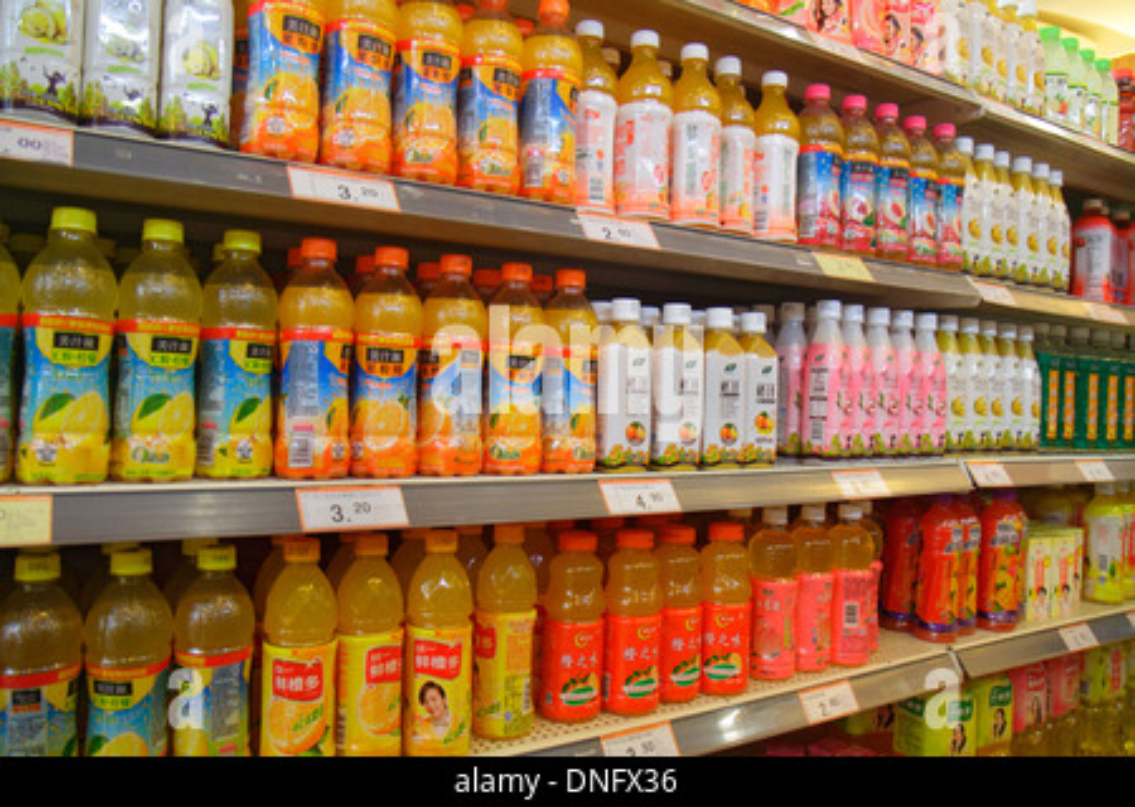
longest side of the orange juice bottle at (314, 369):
8.5 inches
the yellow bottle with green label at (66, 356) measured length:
8.8 inches
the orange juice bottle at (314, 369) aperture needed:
2.4 inches
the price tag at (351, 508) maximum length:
3.5 inches
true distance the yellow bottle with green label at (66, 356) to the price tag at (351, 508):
10.2 inches
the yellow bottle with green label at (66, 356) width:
2.7 inches
